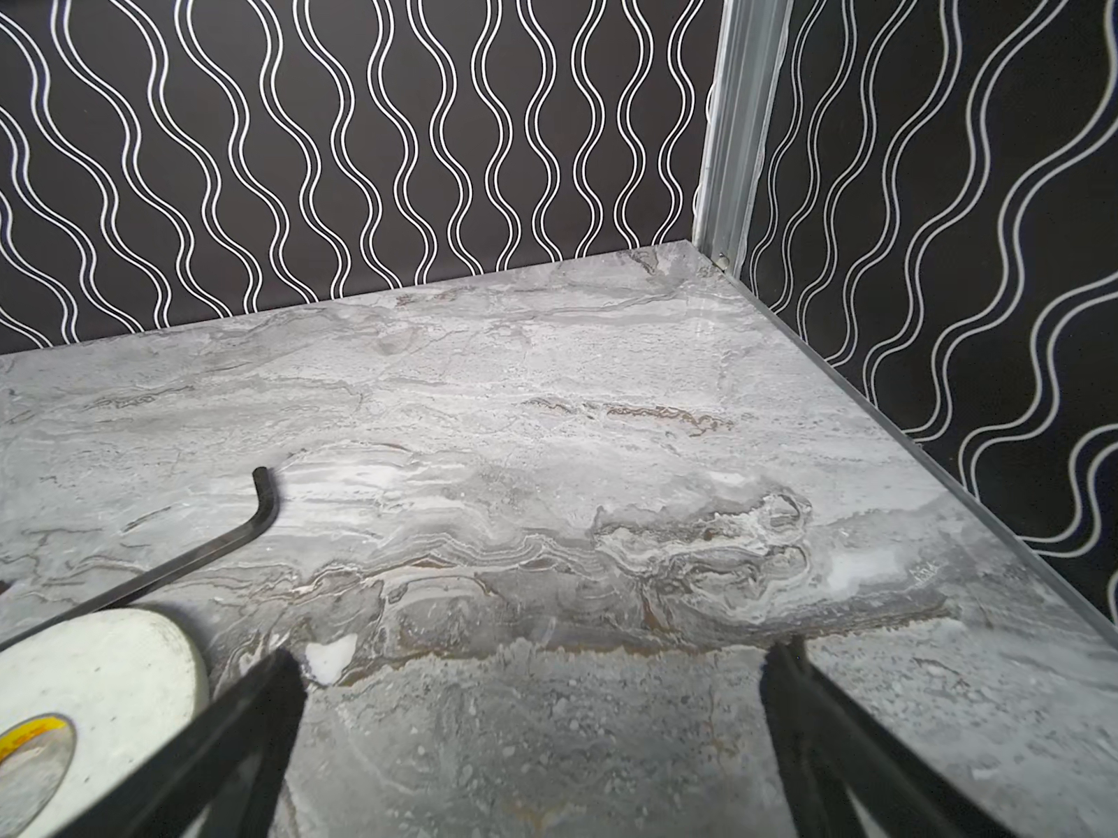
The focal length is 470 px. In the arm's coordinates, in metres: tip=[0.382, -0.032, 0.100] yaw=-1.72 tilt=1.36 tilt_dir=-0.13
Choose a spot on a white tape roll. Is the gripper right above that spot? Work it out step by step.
White tape roll: at (50, 704)
Going straight down, the gripper lands at: (549, 805)
Gap right in the picture ~ -0.188 m
Gap up in the picture ~ 0.031 m
Picture right, in the arm's axes = (cos(yaw), sin(yaw)) = (cos(-1.72), sin(-1.72)) = (-0.149, -0.989)
Picture up, in the arm's axes = (-sin(yaw), cos(yaw)) = (0.989, -0.149)
Move = gap right * picture right + gap up * picture up = -0.188 * (-0.149, -0.989) + 0.031 * (0.989, -0.149) = (0.059, 0.181) m
Target = tip + move = (0.382, -0.032) + (0.059, 0.181) = (0.441, 0.149) m
Length of the move = sqrt(0.059**2 + 0.181**2) = 0.190 m
Lined up (within 0.02 m)? 0.190 >= 0.02, so no
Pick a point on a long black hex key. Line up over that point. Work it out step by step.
Long black hex key: at (175, 566)
Going straight down, the gripper lands at: (549, 805)
Gap right in the picture ~ -0.173 m
Gap up in the picture ~ 0.087 m
Picture right, in the arm's axes = (cos(yaw), sin(yaw)) = (cos(-1.72), sin(-1.72)) = (-0.149, -0.989)
Picture up, in the arm's axes = (-sin(yaw), cos(yaw)) = (0.989, -0.149)
Move = gap right * picture right + gap up * picture up = -0.173 * (-0.149, -0.989) + 0.087 * (0.989, -0.149) = (0.112, 0.158) m
Target = tip + move = (0.382, -0.032) + (0.112, 0.158) = (0.494, 0.126) m
Length of the move = sqrt(0.112**2 + 0.158**2) = 0.194 m
Already lined up (within 0.02 m)? 0.194 >= 0.02, so no
